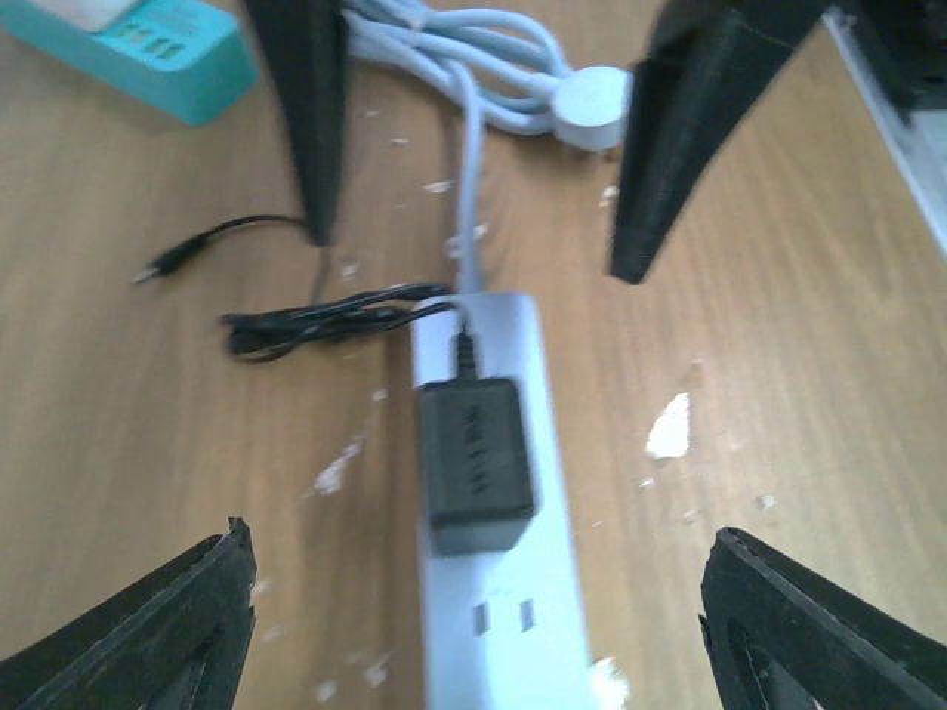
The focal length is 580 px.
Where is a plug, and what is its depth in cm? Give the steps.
Position in the image: (475, 459)
Edges: (421, 467), (527, 456)
Size in the image = sqrt((527 - 421)**2 + (467 - 456)**2) = 107 px
Real size ~ 2.4 cm
Depth = focal length * real size / size in the image = 580 * 2.4 / 107 = 13.0 cm
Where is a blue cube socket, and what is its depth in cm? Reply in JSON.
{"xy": [175, 55], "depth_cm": 27.0}
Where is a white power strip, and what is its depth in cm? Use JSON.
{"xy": [505, 620], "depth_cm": 16.1}
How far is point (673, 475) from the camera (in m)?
0.207
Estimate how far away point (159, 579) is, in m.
0.073
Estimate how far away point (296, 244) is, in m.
0.256
